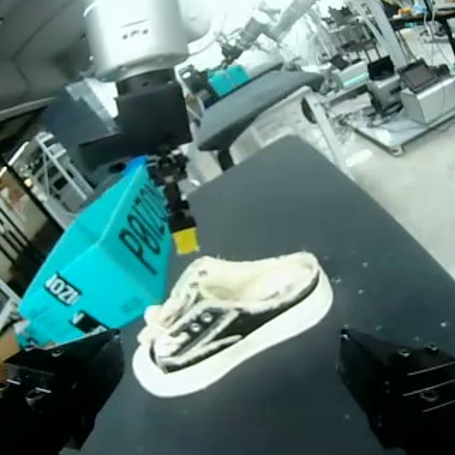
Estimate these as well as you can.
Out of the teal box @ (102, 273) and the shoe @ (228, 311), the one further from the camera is the teal box.
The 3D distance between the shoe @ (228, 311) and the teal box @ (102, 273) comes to 280 mm.
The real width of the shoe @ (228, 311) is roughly 125 mm.
